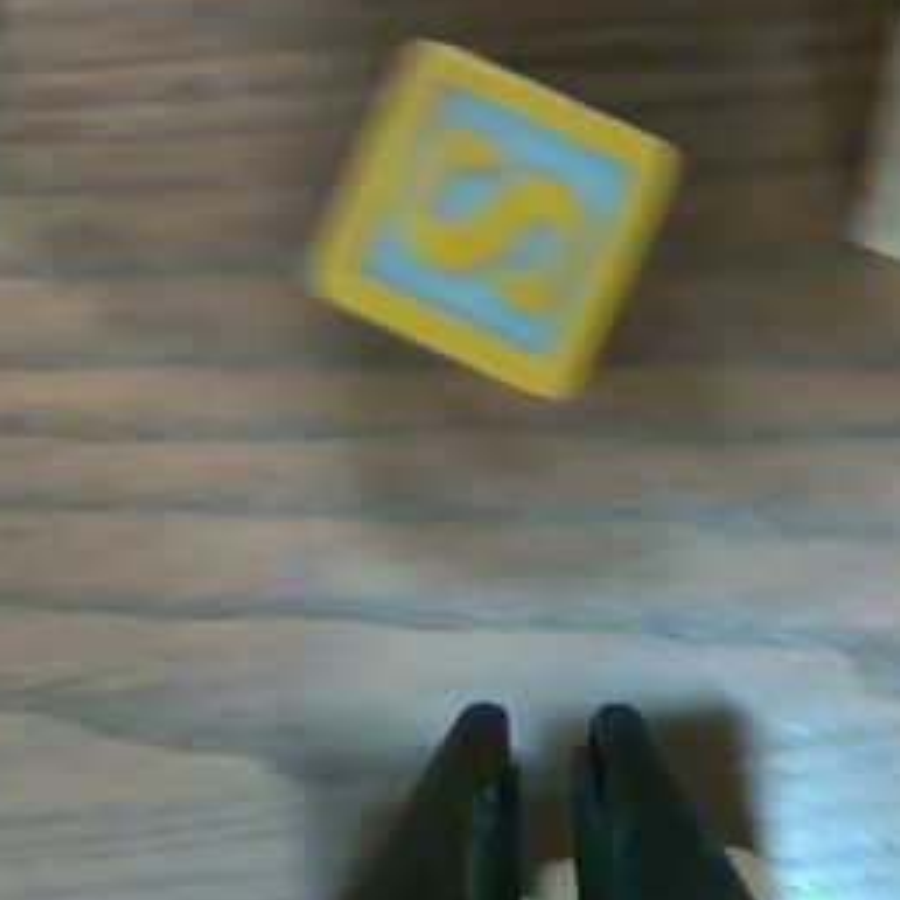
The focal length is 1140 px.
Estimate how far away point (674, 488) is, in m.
0.151
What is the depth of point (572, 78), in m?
0.149
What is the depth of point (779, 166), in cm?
14.8
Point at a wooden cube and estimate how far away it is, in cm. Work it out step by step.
Pixel: (502, 197)
Opposite edges: (354, 158), (628, 281)
Size in pixels = sqrt((628 - 354)^2 + (281 - 158)^2) = 300 px
Real size ≈ 3.2 cm
Depth = focal length * real size / size in pixels = 1140 * 3.2 / 300 = 12.2 cm
